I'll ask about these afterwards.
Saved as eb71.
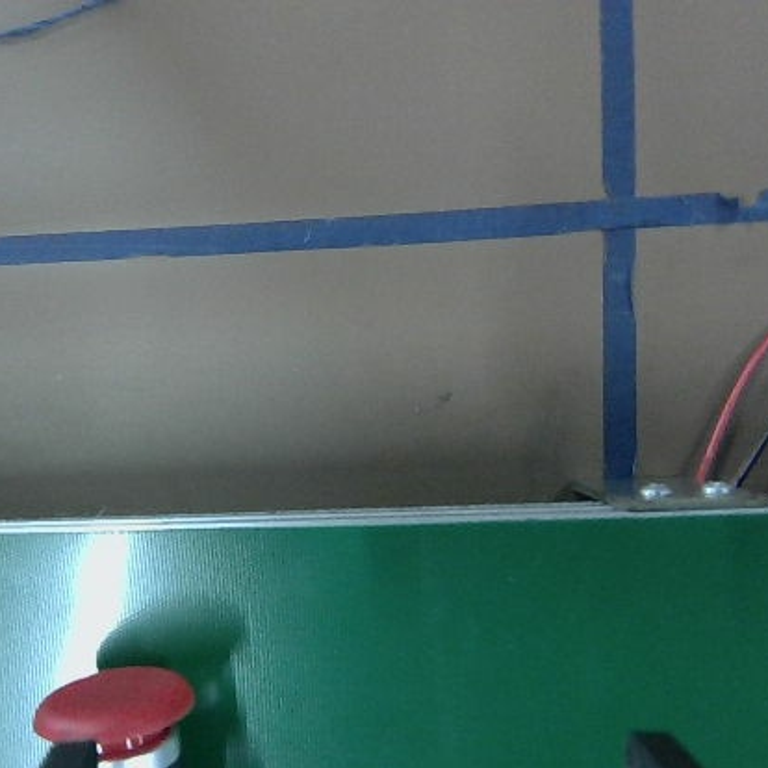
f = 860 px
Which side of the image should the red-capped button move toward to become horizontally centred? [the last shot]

right

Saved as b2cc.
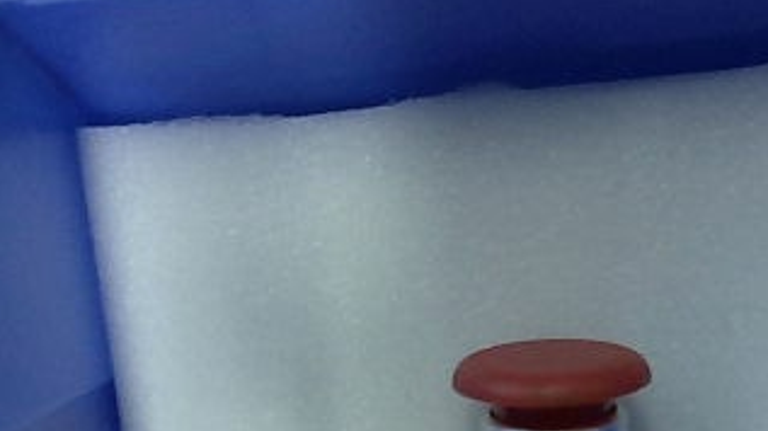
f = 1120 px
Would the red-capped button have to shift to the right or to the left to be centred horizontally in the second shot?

left

